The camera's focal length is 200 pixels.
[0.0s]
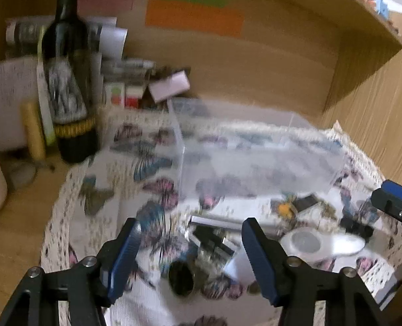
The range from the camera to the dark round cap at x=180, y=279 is 15 centimetres.
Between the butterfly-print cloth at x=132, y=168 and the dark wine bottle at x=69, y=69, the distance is 16 centimetres.
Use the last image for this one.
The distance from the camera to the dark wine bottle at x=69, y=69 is 19 centimetres.
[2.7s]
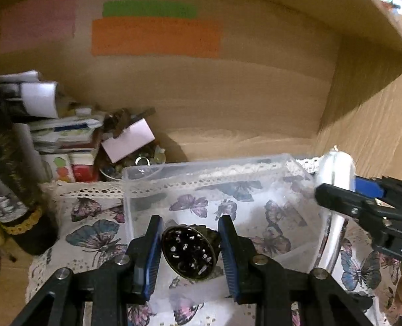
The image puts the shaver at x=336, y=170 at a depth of 14 centimetres.
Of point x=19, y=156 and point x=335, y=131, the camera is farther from point x=335, y=131.
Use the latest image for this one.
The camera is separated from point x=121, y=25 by 24 centimetres.
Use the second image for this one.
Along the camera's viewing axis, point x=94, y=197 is 25 centimetres out.
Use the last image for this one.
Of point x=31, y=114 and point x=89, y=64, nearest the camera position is point x=31, y=114.
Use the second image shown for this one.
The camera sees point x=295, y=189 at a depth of 30 centimetres.
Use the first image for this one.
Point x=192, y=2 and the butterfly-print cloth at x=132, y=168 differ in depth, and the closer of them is the butterfly-print cloth at x=132, y=168.
